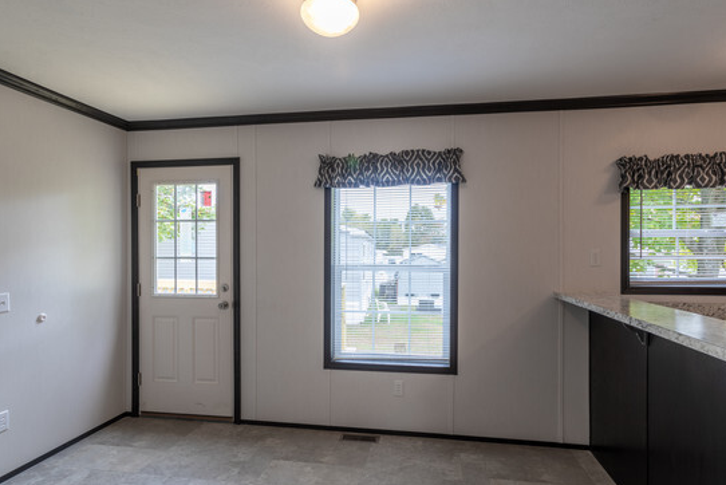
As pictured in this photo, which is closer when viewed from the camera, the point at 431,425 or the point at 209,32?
the point at 209,32

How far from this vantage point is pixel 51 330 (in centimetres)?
291

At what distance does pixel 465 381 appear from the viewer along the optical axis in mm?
3127

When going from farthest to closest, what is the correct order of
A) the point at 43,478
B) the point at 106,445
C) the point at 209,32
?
1. the point at 106,445
2. the point at 43,478
3. the point at 209,32

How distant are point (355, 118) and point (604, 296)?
7.24ft

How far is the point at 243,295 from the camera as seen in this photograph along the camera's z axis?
3.43 metres

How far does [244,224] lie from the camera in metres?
3.44

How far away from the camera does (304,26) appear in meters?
2.09

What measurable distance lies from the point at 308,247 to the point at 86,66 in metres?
1.84

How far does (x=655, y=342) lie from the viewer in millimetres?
2044

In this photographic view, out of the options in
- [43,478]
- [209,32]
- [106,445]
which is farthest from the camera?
[106,445]

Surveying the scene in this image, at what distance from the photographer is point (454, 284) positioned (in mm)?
3162

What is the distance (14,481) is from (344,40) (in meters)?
3.28

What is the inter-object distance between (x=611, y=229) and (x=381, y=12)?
2.23 m

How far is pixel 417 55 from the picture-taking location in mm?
2394

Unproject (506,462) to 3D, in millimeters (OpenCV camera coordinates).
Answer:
(973, 1490, 2765)

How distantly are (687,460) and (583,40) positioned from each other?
207 centimetres

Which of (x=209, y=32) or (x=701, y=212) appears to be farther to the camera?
(x=701, y=212)

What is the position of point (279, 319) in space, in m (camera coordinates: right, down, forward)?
(-0.68, 0.63, 3.38)

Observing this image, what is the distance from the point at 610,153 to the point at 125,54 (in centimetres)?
322

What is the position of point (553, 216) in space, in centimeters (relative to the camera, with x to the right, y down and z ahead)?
(141, -19, 307)

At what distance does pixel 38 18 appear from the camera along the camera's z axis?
203cm
